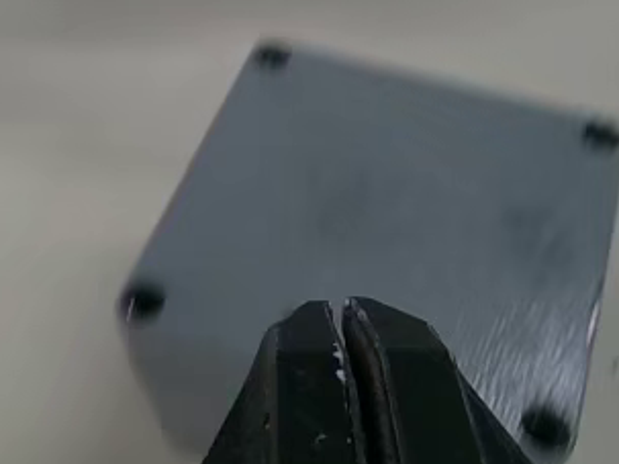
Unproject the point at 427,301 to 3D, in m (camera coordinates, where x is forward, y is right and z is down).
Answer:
(0.124, 0.018, 0.011)

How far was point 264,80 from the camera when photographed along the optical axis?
0.152 metres

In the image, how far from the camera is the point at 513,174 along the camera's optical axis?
0.142 m

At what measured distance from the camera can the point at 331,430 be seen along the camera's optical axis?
0.217 ft

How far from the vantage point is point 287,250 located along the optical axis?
133mm

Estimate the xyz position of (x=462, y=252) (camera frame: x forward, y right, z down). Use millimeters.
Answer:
(131, 25, 3)

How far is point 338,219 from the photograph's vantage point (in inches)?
5.32

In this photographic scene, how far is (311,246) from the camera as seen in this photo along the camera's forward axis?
0.436 ft

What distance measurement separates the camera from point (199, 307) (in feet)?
0.422

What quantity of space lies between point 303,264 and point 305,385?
0.061 meters

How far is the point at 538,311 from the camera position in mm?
127

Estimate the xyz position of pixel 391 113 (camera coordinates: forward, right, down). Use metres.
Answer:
(0.149, 0.015, -0.022)

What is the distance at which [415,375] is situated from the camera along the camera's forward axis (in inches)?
2.88
